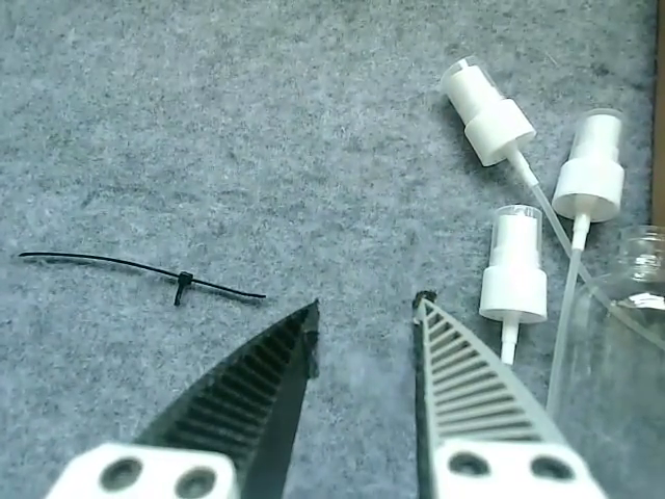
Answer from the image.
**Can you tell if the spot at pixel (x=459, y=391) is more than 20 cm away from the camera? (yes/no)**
no

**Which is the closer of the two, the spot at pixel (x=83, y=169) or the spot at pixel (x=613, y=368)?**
the spot at pixel (x=613, y=368)

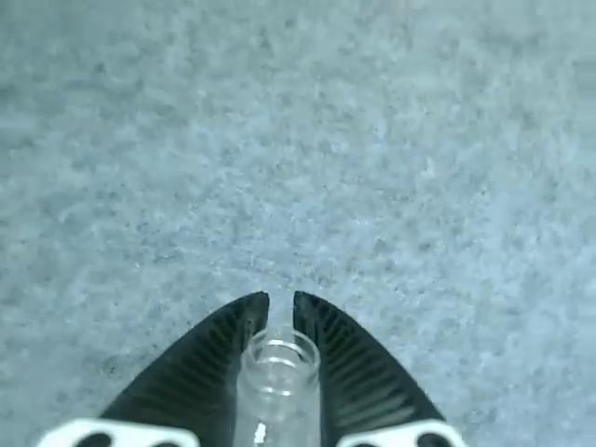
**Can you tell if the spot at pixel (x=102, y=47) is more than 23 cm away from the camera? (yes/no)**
no

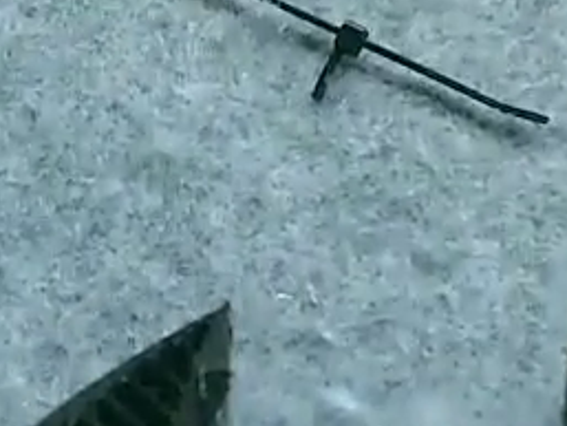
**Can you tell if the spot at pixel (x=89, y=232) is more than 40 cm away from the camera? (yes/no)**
no

